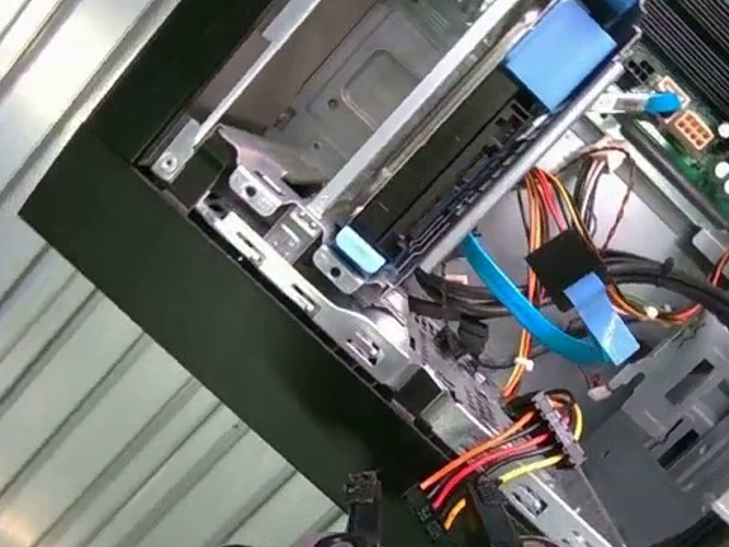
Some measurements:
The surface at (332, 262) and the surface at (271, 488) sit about 24 cm from each other.
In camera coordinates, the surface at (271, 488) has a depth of 37 cm.
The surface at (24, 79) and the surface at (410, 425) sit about 31 cm from each other.
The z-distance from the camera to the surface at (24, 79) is 34 cm.
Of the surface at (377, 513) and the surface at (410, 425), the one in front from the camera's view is the surface at (377, 513).
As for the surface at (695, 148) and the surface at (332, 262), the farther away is the surface at (695, 148).
